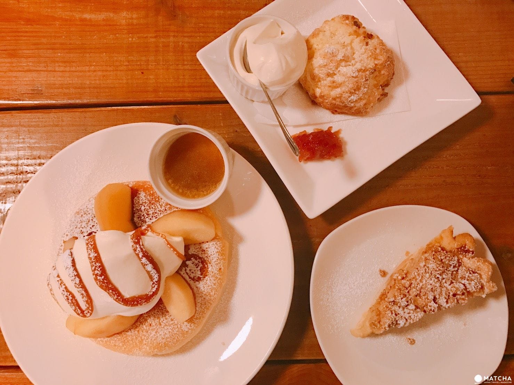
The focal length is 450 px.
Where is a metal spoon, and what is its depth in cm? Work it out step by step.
Position in the image: (272, 106)
Edges: (245, 43), (298, 155)
Size in the image = √((298 − 245)² + (155 − 43)²) = 124 px
Actual size ≈ 11.0 cm
Depth = focal length × actual size ÷ size in the image = 450 × 11.0 ÷ 124 = 39.9 cm
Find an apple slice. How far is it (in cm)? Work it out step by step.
Position in the image: (99, 325)
Edges: (66, 327), (136, 320)
Size in the image = √((136 − 66)² + (327 − 320)²) = 70 px
Actual size ≈ 5.8 cm
Depth = focal length × actual size ÷ size in the image = 450 × 5.8 ÷ 70 = 37.3 cm
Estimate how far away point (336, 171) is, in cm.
41.8
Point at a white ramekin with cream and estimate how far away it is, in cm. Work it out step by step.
Position in the image: (265, 56)
Edges: (256, 100), (274, 16)
Size in the image = √((274 − 256)² + (100 − 16)²) = 86 px
Actual size ≈ 7.5 cm
Depth = focal length × actual size ÷ size in the image = 450 × 7.5 ÷ 86 = 39.2 cm
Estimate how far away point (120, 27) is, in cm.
45.0
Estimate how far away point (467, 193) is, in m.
0.452
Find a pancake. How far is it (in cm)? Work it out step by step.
Position in the image: (192, 270)
Edges: (141, 181), (180, 346)
Size in the image = √((180 − 141)² + (346 − 181)²) = 170 px
Actual size ≈ 14.4 cm
Depth = focal length × actual size ÷ size in the image = 450 × 14.4 ÷ 170 = 38.1 cm
